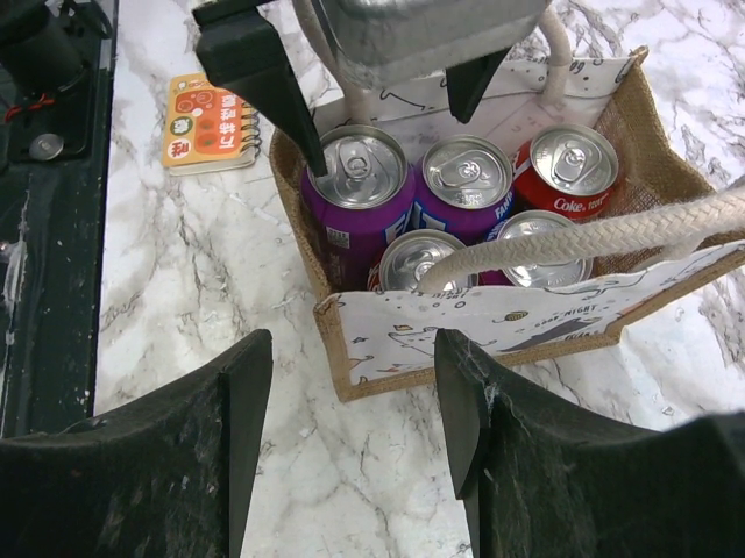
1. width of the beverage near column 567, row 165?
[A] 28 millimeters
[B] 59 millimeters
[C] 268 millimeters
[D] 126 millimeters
[B]
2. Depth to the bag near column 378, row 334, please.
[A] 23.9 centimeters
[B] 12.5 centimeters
[A]
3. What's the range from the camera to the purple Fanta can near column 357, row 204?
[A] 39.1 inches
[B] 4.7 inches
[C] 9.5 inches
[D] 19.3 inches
[C]
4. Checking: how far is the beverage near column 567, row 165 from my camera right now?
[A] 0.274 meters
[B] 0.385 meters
[A]
